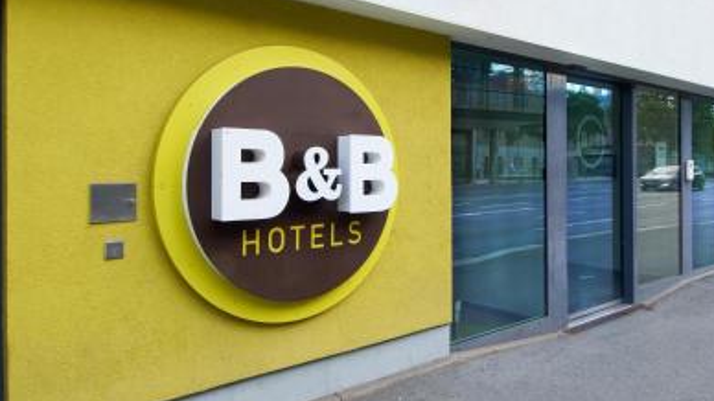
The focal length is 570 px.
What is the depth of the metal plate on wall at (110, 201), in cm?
303.7
